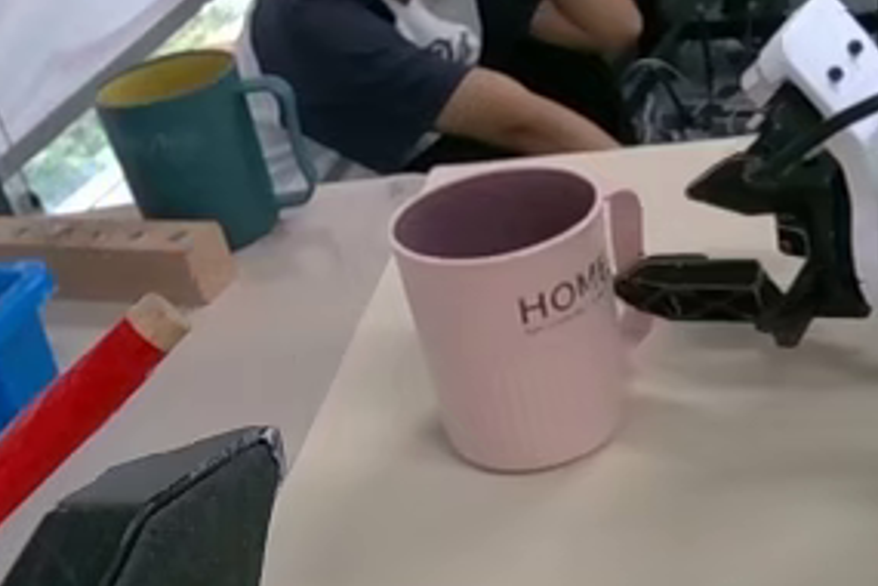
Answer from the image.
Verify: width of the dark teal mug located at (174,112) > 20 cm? No
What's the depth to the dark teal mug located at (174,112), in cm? 67.5 cm
